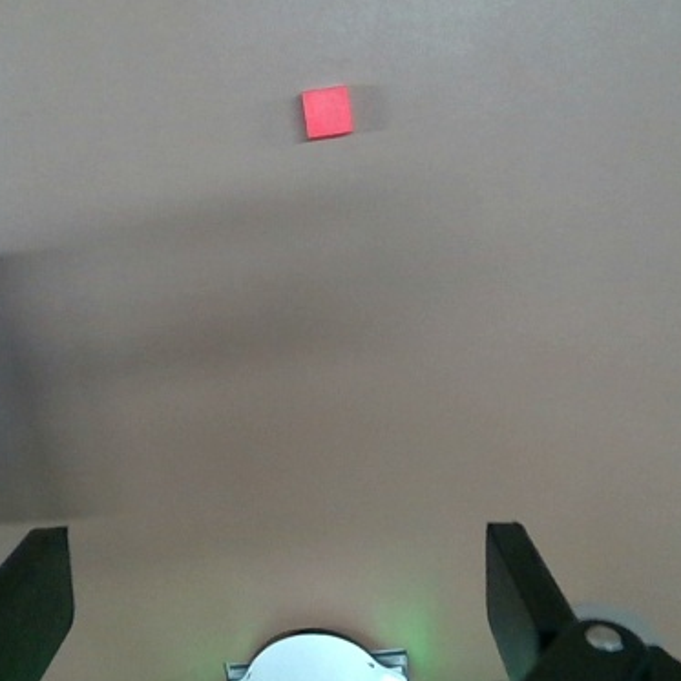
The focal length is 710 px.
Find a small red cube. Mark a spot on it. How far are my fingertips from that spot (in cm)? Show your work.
Where the fingertips would meet: at (279, 537), depth ≈ 16.4 cm
Small red cube: at (327, 104), depth ≈ 53.4 cm
Forward = object depth - fingertip depth = 53.4 - 16.4 = 37.0 cm
Right of the fingertips ≈ 1.2 cm
Down from the fingertips ≈ -19.2 cm
Total distance = √(forward² + right² + down²) = √(37.0² + 1.2² + (-19.2)²) = 41.7 cm
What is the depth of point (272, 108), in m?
0.568
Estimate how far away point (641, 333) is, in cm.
60.8
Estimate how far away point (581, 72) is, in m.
0.552
